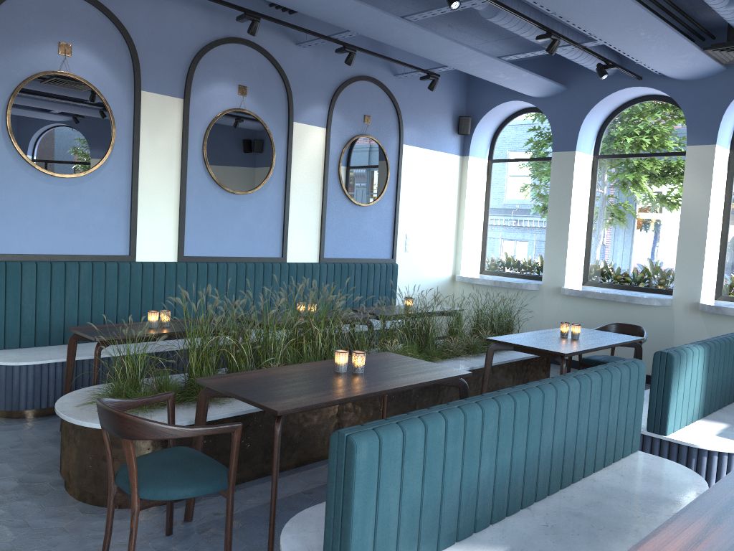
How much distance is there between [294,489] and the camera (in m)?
3.78

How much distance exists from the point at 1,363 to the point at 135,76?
2656 mm

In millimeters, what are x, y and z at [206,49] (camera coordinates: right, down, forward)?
(-1533, -2147, 6055)

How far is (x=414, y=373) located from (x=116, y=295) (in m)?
3.17

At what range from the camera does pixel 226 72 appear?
20.6 ft

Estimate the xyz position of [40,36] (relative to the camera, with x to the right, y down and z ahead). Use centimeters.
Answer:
(-260, -190, 506)

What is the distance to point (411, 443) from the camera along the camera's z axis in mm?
2067

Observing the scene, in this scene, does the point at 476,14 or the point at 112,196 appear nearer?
the point at 112,196

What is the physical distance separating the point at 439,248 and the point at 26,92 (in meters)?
5.45

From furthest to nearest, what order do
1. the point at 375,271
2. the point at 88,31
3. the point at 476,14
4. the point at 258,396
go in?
the point at 375,271
the point at 476,14
the point at 88,31
the point at 258,396

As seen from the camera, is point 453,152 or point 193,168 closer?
point 193,168

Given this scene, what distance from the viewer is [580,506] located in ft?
8.85

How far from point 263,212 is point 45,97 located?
2324 mm

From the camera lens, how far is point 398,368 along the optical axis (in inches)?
149

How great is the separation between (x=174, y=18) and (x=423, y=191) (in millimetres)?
3904

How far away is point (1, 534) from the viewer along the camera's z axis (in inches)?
121

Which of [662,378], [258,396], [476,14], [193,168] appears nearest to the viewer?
[258,396]

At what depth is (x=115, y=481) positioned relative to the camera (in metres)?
2.73

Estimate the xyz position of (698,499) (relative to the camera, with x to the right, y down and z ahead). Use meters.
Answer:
(1.08, 0.73, 2.07)

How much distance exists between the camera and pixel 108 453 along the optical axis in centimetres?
273

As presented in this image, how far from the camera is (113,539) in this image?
3084mm

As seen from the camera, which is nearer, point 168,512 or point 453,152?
point 168,512

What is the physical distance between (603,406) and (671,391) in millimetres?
928
